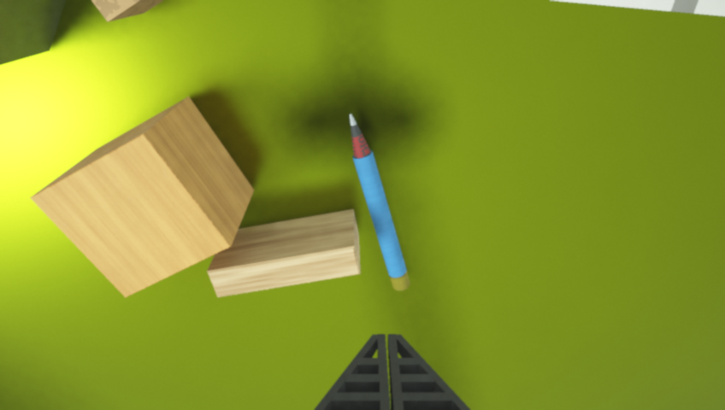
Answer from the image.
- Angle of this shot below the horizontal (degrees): 63 deg
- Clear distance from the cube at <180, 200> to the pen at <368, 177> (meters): 0.05 metres
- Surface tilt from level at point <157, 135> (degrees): 90 deg
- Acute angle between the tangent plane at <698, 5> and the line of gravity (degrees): 90 deg
